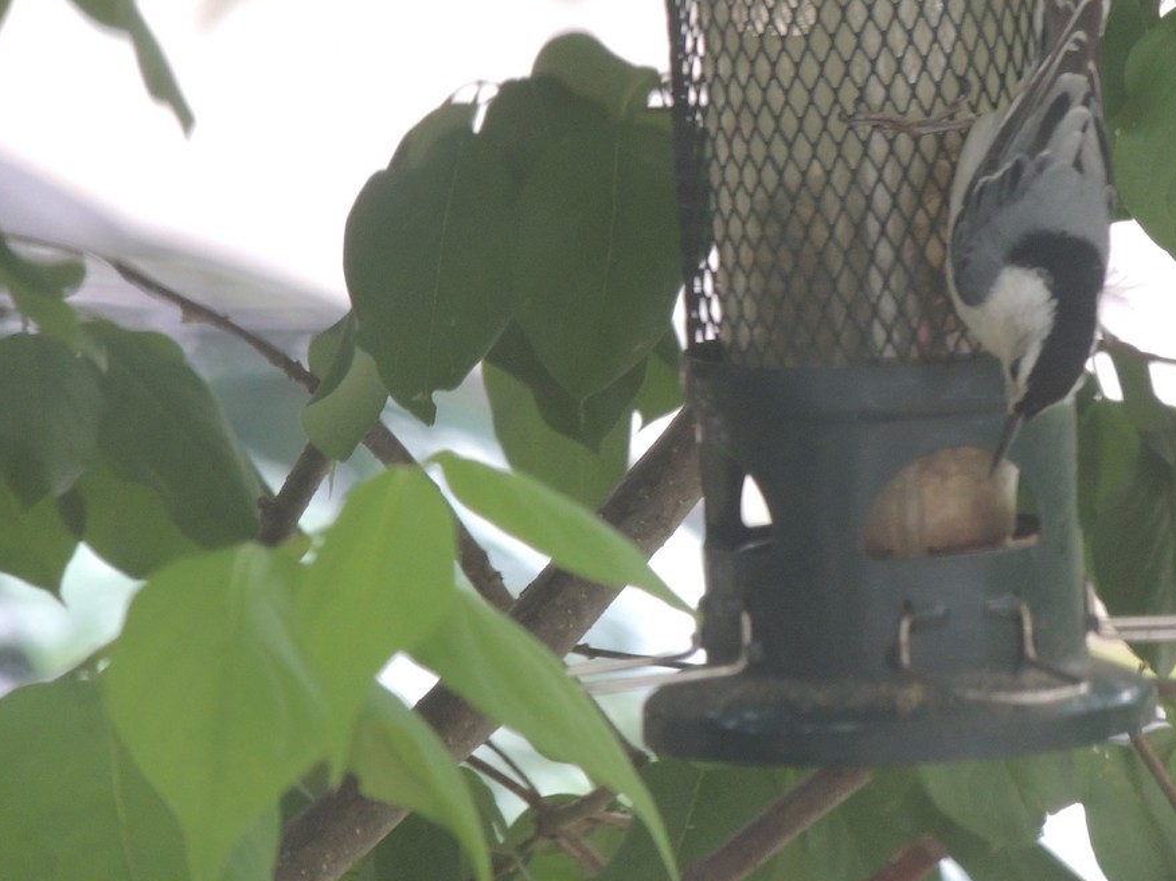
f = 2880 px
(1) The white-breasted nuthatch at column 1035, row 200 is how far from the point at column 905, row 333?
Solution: The distance is about 8.4 cm.
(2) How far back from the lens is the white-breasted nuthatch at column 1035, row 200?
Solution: About 81.1 cm.
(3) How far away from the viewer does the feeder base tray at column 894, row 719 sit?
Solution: Its depth is about 78.9 cm.
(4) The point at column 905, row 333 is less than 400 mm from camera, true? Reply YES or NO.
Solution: NO
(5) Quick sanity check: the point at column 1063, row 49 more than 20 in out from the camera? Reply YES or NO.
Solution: YES
